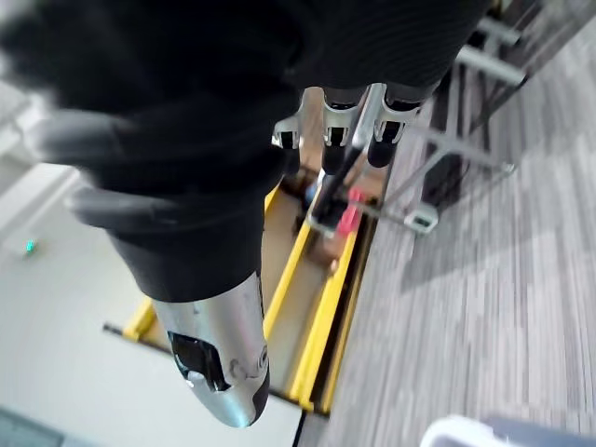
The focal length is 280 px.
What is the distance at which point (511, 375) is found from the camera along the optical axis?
0.787 metres

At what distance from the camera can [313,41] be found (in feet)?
0.185

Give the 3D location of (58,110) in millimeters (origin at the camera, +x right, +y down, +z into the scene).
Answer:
(-42, -22, 51)

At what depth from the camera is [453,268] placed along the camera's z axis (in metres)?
1.220

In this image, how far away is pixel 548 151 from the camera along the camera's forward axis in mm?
991

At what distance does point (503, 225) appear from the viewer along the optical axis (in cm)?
105.0

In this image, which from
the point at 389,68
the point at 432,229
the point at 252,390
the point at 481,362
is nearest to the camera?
the point at 389,68

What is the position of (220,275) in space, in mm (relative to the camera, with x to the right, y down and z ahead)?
(-19, 11, 79)

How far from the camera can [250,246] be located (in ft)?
0.263

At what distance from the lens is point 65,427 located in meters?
1.583

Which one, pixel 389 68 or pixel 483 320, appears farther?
pixel 483 320

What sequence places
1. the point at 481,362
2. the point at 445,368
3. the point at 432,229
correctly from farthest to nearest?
the point at 432,229, the point at 445,368, the point at 481,362

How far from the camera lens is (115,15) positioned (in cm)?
3.9

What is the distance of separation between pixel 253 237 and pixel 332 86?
0.046 m

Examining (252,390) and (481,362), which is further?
(481,362)

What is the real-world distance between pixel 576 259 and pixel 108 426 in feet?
7.565

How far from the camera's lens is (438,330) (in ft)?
3.778

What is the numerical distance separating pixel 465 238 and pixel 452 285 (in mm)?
214

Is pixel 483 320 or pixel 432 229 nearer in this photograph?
pixel 483 320

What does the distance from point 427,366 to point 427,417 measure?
0.590 ft

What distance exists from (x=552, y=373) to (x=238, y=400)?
0.909 m

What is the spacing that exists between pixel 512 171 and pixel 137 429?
2.379m

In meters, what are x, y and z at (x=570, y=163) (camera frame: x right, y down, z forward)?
(0.880, -0.222, 0.883)
